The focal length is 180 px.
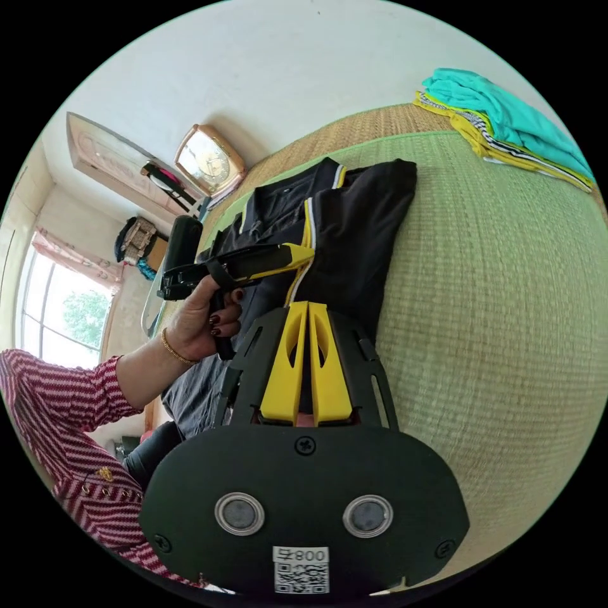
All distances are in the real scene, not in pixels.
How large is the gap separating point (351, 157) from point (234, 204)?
458 millimetres

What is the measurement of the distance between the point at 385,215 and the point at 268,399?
206 millimetres

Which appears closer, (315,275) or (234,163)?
(315,275)

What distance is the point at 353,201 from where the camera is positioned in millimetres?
184

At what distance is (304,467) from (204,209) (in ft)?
3.648

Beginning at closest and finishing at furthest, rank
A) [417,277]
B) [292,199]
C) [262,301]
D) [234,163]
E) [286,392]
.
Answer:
[286,392] → [417,277] → [262,301] → [292,199] → [234,163]

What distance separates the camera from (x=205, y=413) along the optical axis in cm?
24.7

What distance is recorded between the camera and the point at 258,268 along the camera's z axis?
0.526ft

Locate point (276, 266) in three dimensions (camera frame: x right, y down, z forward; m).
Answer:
(-0.028, -0.039, 0.161)

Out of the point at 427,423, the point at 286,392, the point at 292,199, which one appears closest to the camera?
the point at 286,392

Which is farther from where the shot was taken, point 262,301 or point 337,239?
point 262,301

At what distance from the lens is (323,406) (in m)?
0.062

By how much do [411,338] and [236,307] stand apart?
0.593ft

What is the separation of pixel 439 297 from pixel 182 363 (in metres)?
0.281

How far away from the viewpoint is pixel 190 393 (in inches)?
11.38

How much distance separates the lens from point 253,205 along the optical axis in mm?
360

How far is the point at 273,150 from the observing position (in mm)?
525

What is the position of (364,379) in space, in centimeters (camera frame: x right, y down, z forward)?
(2.5, 3.0, 7.1)

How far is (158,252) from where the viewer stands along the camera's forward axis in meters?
1.615

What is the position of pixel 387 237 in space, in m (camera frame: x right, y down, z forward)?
(0.085, -0.074, 0.164)

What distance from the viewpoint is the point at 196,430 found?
0.241 metres

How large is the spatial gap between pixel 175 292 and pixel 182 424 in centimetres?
29.8

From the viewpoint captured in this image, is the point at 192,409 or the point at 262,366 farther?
the point at 192,409
